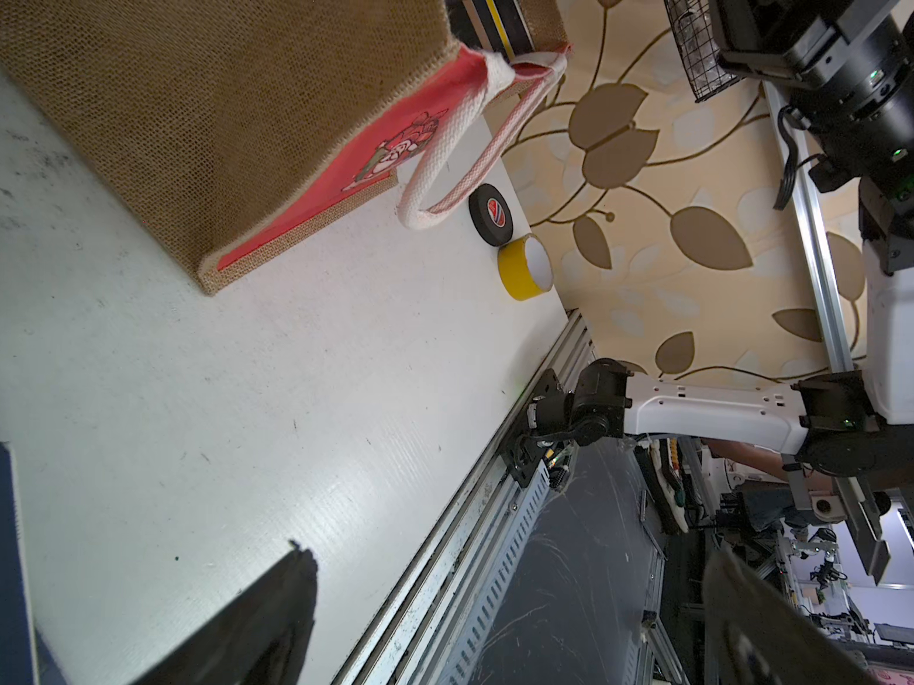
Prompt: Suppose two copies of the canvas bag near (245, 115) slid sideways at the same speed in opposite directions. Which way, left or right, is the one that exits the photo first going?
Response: left

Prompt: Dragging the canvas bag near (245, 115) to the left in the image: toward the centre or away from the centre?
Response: away from the centre

